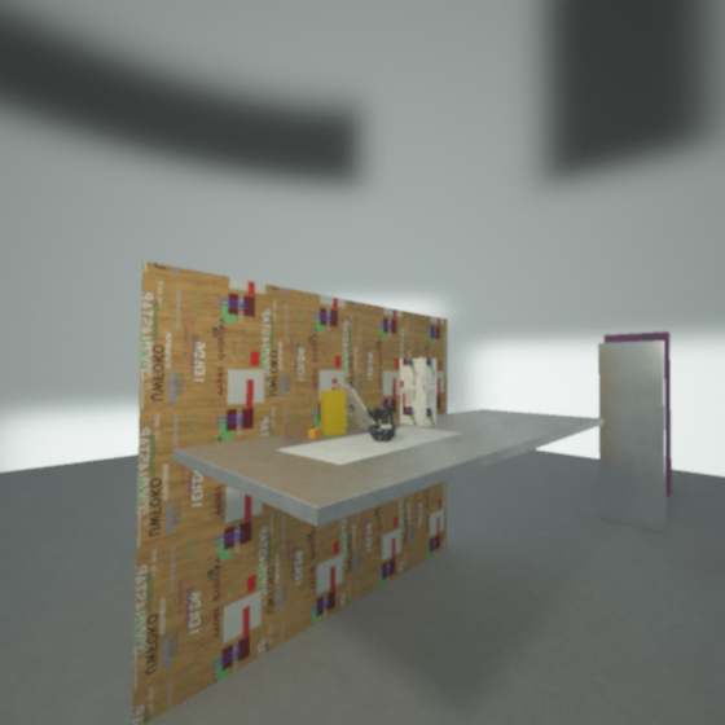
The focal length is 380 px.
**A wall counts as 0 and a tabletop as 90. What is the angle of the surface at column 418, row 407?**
0 deg

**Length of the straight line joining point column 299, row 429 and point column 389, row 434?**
10.6 inches

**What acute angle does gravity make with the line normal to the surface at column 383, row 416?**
89 deg

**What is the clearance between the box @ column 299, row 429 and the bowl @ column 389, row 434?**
7.1 inches

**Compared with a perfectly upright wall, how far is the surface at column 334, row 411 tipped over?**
0 deg

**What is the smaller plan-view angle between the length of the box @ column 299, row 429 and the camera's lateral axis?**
26 deg

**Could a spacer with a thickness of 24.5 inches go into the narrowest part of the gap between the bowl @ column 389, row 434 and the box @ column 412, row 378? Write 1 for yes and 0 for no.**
0

